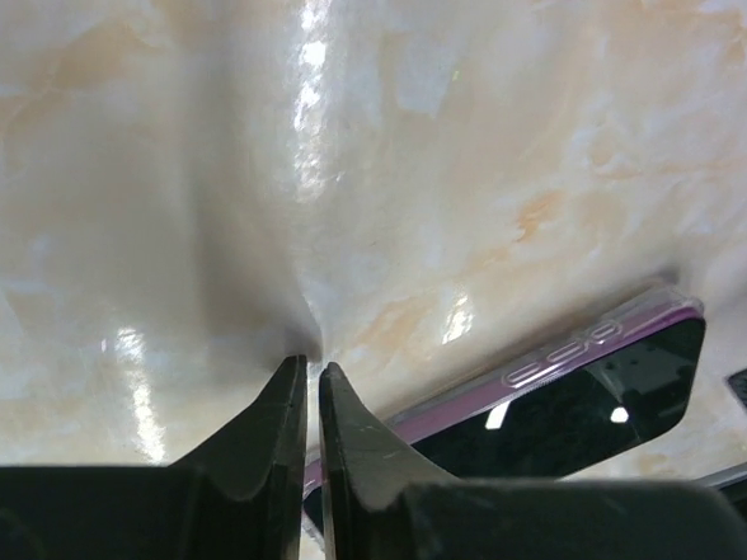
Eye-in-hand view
Query: If you want to line up with the phone at pixel column 586, row 399, is it a left or a right move?
Result: right
Query: What's the remaining forward stroke to the phone at pixel column 586, row 399 in meters?
Result: 0.013 metres
